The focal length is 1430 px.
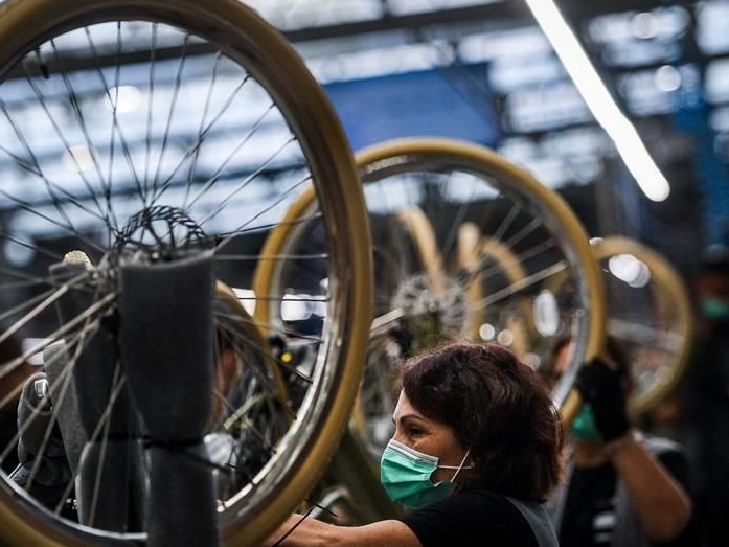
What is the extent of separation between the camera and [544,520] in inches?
85.2

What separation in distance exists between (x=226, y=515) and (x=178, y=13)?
646mm

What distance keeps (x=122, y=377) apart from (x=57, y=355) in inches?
5.7

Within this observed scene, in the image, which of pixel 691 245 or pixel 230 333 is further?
pixel 691 245

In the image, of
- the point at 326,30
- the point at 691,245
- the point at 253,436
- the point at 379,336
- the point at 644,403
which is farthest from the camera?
the point at 691,245

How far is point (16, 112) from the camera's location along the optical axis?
1508 cm

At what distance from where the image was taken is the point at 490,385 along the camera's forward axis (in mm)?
2180

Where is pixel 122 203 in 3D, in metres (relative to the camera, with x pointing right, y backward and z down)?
(-0.50, -2.98, -0.15)

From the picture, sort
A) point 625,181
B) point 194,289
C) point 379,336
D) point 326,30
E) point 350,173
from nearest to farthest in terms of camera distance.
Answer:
point 194,289 → point 350,173 → point 379,336 → point 326,30 → point 625,181

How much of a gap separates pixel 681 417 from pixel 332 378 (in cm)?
582

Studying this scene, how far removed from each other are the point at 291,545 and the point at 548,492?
0.48 meters

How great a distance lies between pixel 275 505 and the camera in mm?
1888

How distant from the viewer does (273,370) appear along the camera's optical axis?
2.78 m

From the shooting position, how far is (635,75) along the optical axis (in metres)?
17.9

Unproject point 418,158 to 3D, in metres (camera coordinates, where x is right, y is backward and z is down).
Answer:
(0.13, -3.55, -0.28)

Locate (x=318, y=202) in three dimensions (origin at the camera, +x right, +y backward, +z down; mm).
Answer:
(-67, -2074, -103)

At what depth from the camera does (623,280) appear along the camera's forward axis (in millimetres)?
10829

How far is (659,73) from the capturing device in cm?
1832

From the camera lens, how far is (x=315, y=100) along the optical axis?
198 cm

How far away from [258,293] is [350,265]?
1.46 m

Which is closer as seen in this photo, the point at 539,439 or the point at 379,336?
the point at 539,439

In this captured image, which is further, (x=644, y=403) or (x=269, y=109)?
(x=644, y=403)

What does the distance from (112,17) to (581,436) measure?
2195mm
